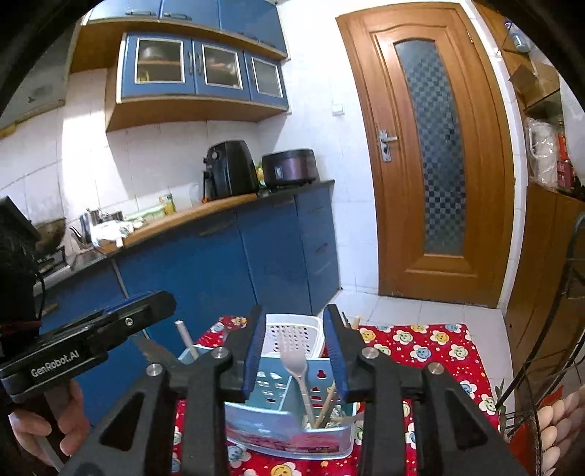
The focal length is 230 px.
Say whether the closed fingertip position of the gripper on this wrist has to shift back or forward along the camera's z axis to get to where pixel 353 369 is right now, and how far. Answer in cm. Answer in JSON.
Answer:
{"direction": "back", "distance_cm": 5.6}

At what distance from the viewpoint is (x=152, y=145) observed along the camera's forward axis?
909mm

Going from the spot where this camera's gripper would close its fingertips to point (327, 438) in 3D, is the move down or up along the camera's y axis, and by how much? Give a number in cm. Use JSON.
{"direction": "down", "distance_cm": 14.1}

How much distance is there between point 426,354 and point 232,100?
129.0 centimetres

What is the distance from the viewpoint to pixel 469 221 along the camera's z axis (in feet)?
3.138

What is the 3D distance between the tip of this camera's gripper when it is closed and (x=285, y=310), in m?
1.014

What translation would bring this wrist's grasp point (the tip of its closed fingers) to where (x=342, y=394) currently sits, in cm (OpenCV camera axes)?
(1.7, 1.4, -6.1)

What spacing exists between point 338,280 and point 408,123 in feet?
3.801

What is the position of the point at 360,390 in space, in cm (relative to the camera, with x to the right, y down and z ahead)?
(2.4, 4.7, 6.6)

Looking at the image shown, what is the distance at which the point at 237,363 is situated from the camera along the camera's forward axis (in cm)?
7.6

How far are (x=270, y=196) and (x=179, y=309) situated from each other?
56.9cm

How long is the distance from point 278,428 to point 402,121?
1343mm

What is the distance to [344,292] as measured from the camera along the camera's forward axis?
161.5 cm

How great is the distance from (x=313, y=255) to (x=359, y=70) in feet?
3.846

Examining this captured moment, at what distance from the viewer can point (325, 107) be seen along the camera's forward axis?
1.183m

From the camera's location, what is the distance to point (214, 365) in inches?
2.80

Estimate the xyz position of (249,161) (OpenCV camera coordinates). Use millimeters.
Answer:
(-220, -466, 1043)

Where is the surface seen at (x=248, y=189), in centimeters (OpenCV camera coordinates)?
(-21.6, -31.7, 105.3)

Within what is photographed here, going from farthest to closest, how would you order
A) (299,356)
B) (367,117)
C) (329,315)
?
(367,117) → (299,356) → (329,315)

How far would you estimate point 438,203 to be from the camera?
3.403 ft

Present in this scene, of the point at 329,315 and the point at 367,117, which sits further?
the point at 367,117

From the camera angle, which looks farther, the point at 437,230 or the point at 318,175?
the point at 318,175

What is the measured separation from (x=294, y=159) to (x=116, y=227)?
95.0cm

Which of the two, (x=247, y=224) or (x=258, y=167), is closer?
(x=247, y=224)

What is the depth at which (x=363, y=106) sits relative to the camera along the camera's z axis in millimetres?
1044

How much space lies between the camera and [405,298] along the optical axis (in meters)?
1.361

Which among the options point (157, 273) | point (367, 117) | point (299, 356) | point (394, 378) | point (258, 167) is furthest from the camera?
point (258, 167)
